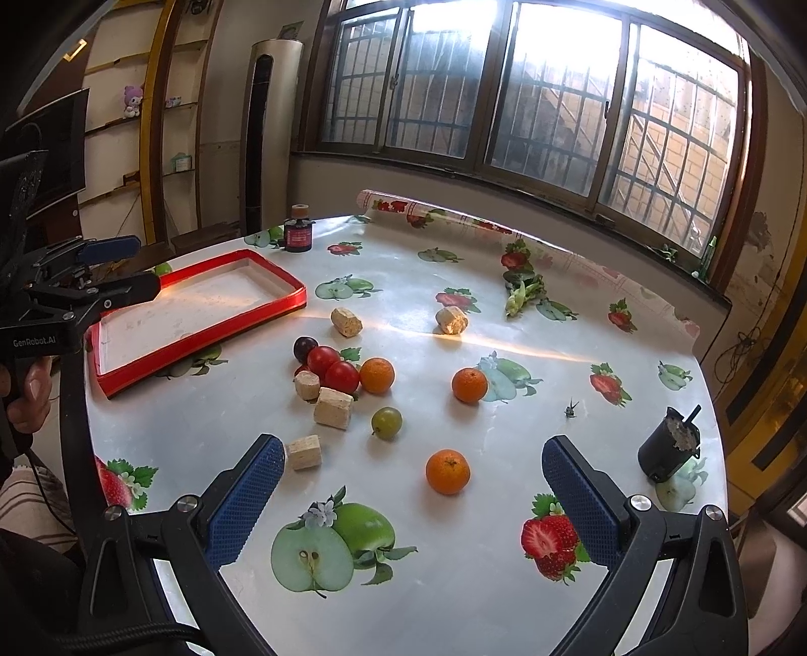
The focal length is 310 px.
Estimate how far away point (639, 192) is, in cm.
103.0
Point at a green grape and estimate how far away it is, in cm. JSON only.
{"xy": [388, 420], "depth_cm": 25.8}
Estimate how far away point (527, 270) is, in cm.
58.0
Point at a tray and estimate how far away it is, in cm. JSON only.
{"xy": [220, 297], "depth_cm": 39.7}
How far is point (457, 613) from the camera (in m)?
0.151
